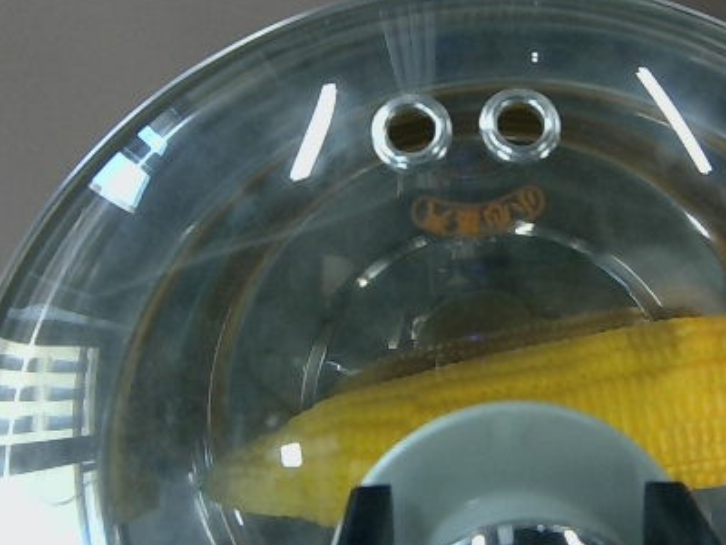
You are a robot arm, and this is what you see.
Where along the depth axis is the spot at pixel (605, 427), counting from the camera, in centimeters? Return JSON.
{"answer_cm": 16.3}
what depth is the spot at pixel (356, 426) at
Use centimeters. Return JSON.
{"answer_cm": 25.0}
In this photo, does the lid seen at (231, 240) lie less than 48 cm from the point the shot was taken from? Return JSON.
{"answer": true}
